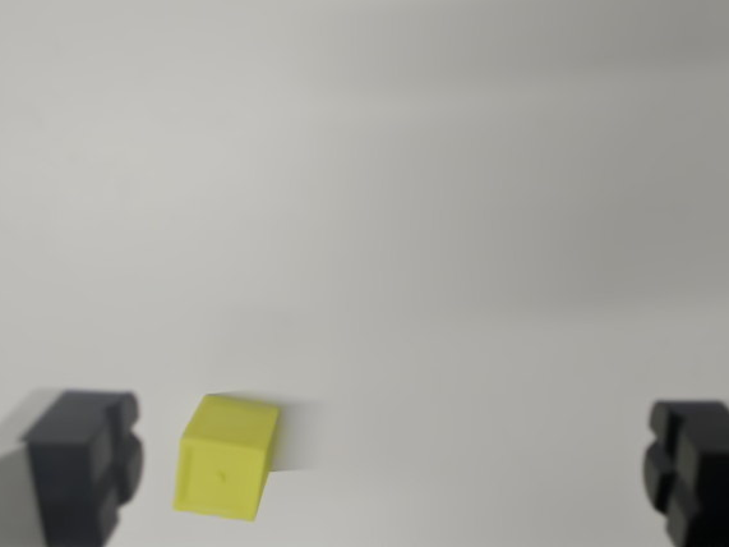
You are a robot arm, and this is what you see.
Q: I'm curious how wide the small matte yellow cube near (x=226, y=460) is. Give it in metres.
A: 0.058 meters
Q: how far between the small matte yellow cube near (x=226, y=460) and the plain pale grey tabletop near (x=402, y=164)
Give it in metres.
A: 0.219 meters
